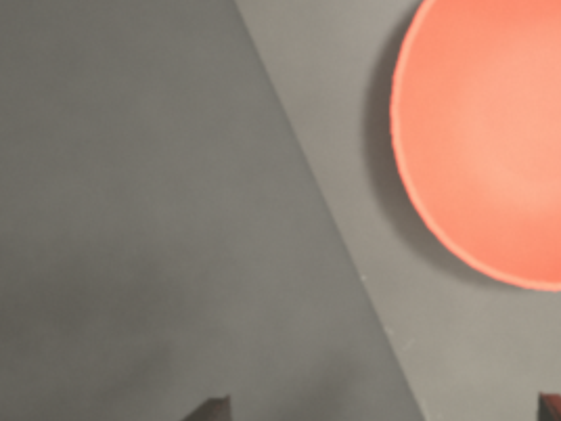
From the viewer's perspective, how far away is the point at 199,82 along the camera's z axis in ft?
1.018

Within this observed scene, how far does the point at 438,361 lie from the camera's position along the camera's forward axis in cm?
30.2

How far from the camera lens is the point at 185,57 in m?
0.310

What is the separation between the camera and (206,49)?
1.010 ft

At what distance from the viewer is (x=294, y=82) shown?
0.299m

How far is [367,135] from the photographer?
29.5 cm

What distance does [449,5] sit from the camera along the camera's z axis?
0.249 metres

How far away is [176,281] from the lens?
32.7 cm
